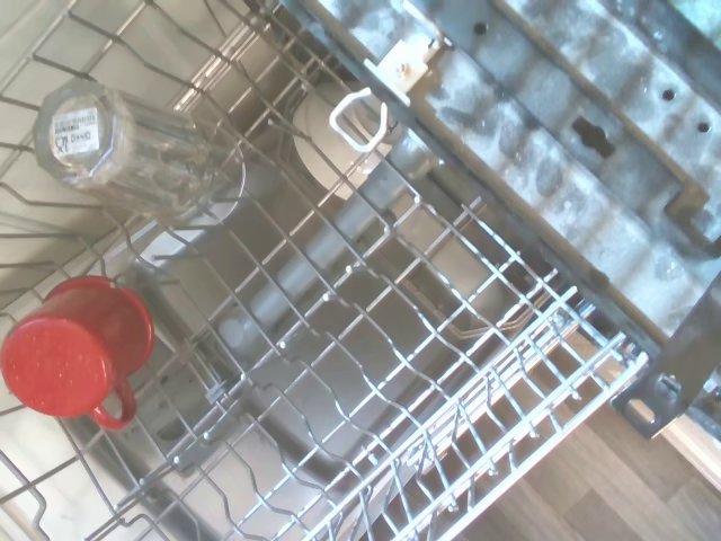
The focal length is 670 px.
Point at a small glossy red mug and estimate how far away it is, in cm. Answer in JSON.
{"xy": [73, 352], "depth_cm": 48.6}
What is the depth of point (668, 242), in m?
0.279
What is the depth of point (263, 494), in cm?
57.7
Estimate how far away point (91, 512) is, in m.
0.615
